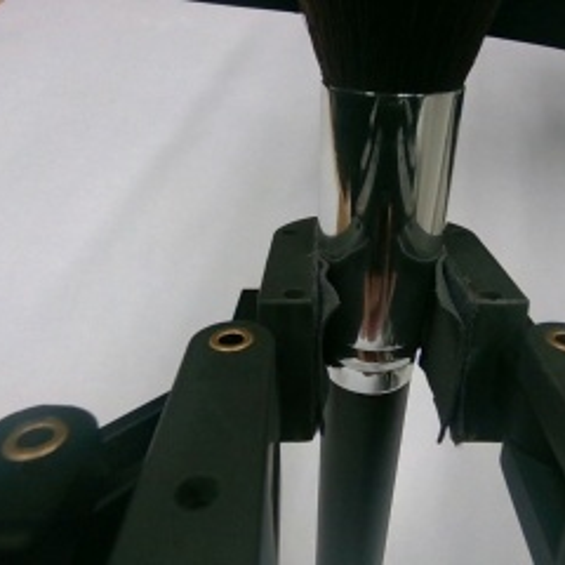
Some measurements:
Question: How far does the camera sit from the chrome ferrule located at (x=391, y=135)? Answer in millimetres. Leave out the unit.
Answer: 76

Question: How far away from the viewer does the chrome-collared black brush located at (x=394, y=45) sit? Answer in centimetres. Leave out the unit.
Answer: 6.9

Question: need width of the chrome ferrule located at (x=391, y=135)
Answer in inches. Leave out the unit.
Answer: 0.8

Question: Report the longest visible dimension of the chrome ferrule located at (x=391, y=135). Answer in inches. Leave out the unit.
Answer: 2.0

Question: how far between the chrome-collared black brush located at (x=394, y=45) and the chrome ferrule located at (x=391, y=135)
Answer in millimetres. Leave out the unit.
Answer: 12

